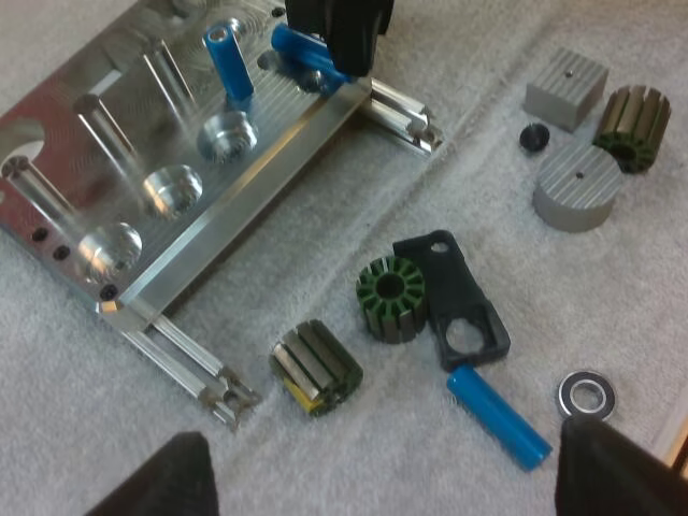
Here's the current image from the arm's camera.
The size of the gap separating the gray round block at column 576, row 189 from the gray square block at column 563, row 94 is 1.2in.
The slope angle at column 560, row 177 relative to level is 2 degrees.
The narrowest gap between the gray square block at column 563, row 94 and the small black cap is 0.5in.
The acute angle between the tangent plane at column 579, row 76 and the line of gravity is 89 degrees.
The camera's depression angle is 60 degrees.
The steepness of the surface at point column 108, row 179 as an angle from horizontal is 2 degrees.
